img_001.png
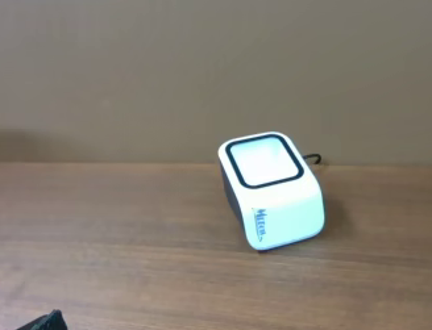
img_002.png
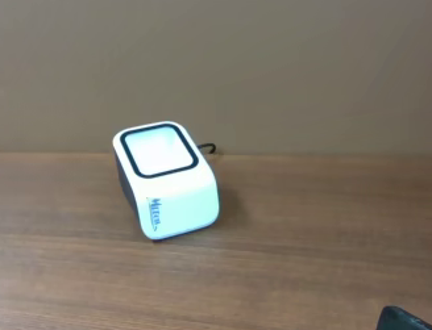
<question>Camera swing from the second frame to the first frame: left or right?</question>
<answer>left</answer>
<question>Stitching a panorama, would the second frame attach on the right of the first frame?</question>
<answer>yes</answer>
